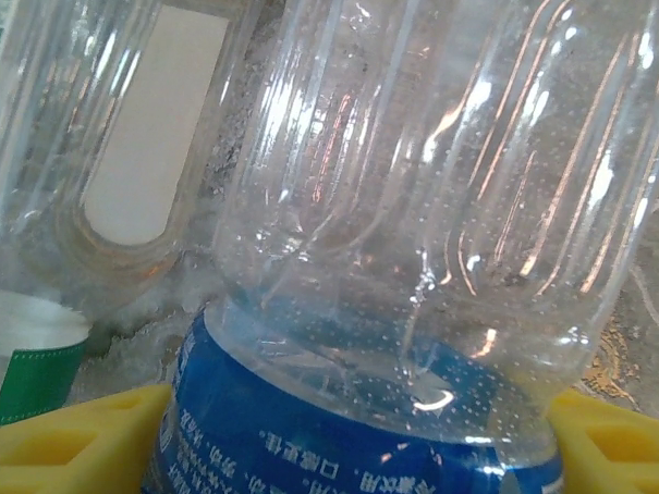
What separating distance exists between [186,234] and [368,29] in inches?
3.16

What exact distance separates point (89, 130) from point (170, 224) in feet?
0.15

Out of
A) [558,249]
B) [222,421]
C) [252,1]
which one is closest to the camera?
[222,421]

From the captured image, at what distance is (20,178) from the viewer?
0.15 m

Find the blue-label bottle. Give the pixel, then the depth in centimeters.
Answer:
[411,202], 11.4 centimeters

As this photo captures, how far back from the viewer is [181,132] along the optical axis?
13.3cm

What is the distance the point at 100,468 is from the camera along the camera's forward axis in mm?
61

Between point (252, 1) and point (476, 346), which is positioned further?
point (252, 1)

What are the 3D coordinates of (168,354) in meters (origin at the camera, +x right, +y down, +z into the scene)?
(-0.049, 0.032, 0.128)

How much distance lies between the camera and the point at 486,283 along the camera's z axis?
10.7 centimetres

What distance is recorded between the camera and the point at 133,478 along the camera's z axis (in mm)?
70

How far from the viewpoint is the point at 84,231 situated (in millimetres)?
139

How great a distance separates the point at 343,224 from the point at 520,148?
0.162 ft

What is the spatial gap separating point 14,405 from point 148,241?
5.5 centimetres

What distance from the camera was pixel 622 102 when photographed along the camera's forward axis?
0.10 m

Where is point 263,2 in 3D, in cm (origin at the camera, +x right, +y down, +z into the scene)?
(-2.0, -7.5, 13.0)

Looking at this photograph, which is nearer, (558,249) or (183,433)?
(183,433)

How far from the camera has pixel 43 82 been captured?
14.9 cm
